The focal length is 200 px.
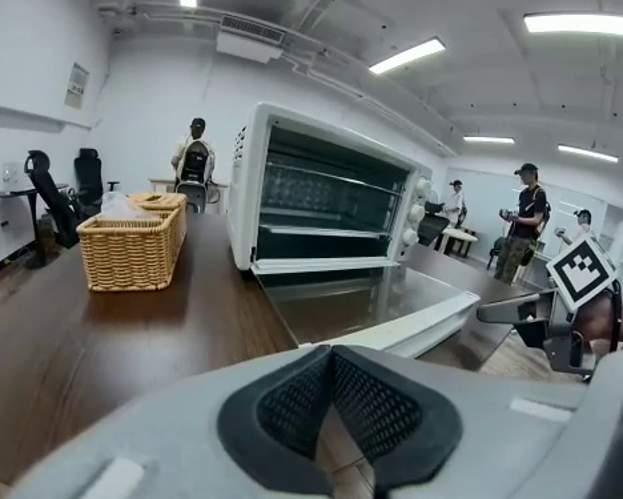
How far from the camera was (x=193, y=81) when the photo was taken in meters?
2.460

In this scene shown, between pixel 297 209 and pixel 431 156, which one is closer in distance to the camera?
pixel 297 209

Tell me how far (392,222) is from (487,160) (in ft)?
20.464

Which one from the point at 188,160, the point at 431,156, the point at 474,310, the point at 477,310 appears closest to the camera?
the point at 477,310

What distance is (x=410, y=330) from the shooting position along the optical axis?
163 mm

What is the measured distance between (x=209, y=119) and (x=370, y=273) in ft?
12.217

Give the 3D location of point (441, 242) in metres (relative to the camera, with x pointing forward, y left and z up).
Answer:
(2.447, -1.786, 0.093)

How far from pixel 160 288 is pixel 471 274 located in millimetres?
839

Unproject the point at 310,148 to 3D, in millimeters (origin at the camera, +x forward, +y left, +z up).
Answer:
(368, 3, 197)

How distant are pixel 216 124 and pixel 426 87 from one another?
4.379 meters

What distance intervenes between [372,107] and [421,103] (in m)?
1.045

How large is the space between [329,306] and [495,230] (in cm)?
574.0

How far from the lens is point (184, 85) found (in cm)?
242.8

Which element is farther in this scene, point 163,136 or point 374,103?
point 374,103

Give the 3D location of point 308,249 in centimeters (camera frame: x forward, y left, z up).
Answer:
(40.5, 0.7, 0.0)

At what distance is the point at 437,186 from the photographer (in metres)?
5.607

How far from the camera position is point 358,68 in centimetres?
303.3

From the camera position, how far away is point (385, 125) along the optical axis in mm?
4124

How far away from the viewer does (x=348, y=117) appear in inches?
146.86

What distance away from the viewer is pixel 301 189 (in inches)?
22.11

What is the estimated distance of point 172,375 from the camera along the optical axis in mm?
146

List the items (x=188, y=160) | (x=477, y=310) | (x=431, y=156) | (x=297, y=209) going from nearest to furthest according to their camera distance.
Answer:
(x=477, y=310) → (x=297, y=209) → (x=188, y=160) → (x=431, y=156)

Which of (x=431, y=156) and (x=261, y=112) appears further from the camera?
(x=431, y=156)
